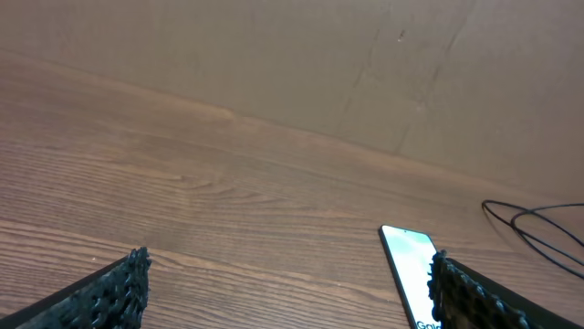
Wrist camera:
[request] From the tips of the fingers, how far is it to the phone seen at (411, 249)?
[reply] It measures 331 mm.
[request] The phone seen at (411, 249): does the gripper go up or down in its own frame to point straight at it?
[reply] It's down in the gripper's frame.
